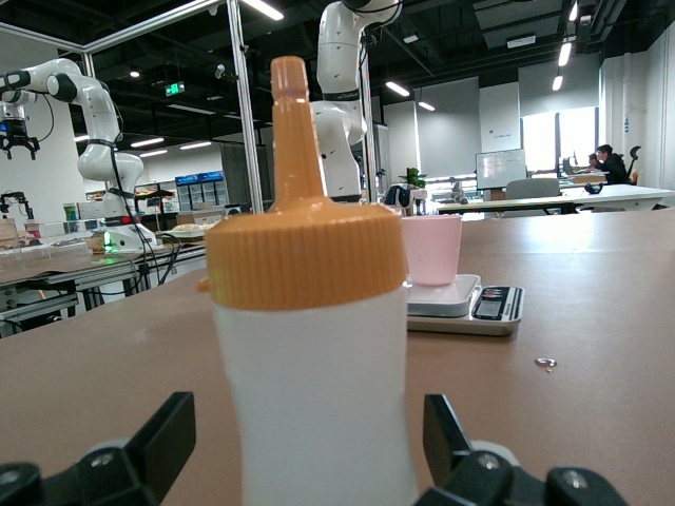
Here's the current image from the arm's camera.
The bottle is the goal; which way does the pink cup move relative to the camera: farther or closer?
Answer: closer
With the pink cup as the goal, is the required motion of the bottle to the left or to the right in the image?
Answer: right
left or right: gripper position relative to the scale seen at <462, 306> in the image?
Answer: left
